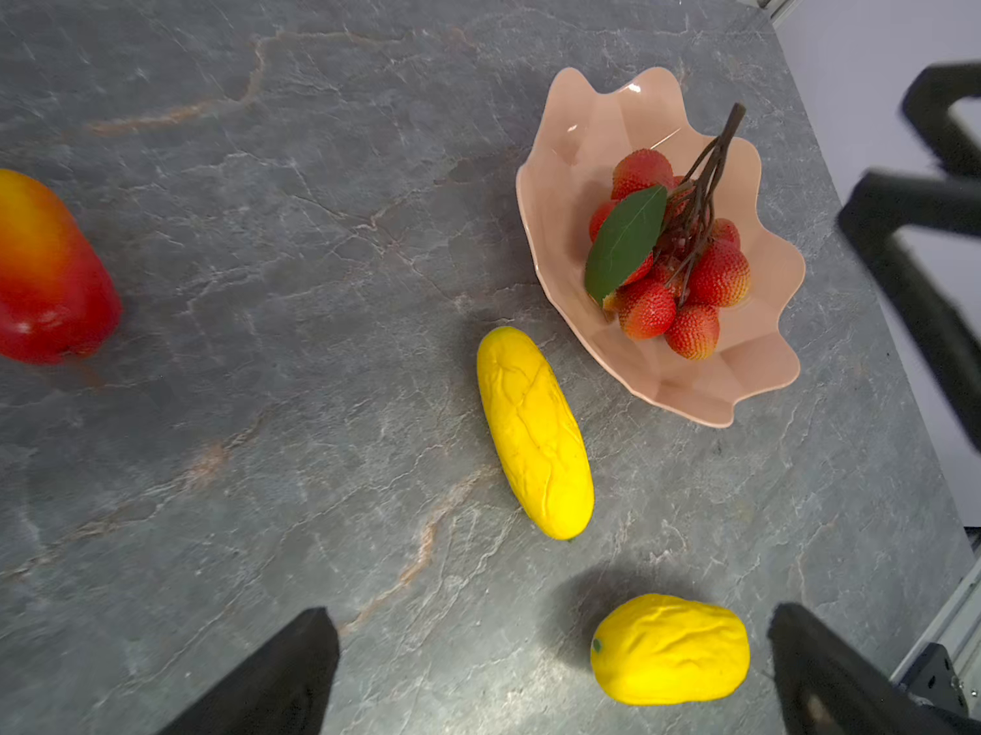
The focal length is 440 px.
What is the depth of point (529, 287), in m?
0.32
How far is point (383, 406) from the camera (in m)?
0.26
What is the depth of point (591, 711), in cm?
27.2
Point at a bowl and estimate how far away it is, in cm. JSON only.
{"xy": [594, 126], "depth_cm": 32.3}
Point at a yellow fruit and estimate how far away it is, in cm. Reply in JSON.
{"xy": [538, 438], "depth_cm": 24.3}
